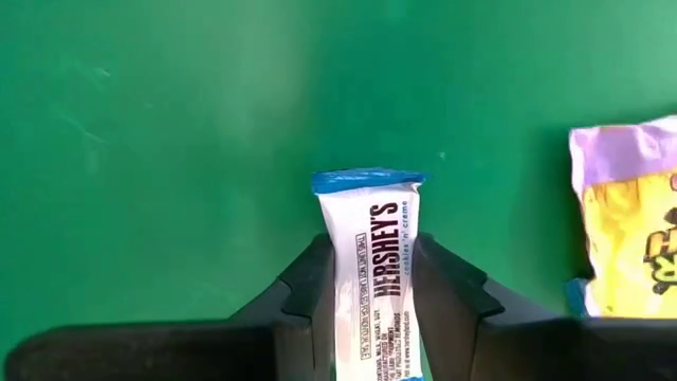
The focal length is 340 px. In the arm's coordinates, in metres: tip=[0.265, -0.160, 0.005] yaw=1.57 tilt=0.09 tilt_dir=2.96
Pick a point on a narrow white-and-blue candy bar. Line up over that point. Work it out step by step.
Narrow white-and-blue candy bar: pixel (369, 264)
Going straight down, the gripper lands at: (376, 248)
Offset right in the image ≈ -0.003 m
Offset up in the image ≈ 0.001 m
Image right, in the arm's axes = (cos(yaw), sin(yaw)) = (cos(1.57), sin(1.57)) = (0.001, 1.000)
Image up, in the arm's axes = (-sin(yaw), cos(yaw)) = (-1.000, 0.001)
Move = offset right · image right + offset up · image up = -0.003 · (0.001, 1.000) + 0.001 · (-1.000, 0.001) = (-0.001, -0.003) m
Goal = tip + move = (0.265, -0.160) + (-0.001, -0.003) = (0.264, -0.163) m
Distance to move = √((-0.001)² + (-0.003)²) = 0.003 m
Lined up before moving (within 0.02 m)? 0.003 < 0.02, so yes
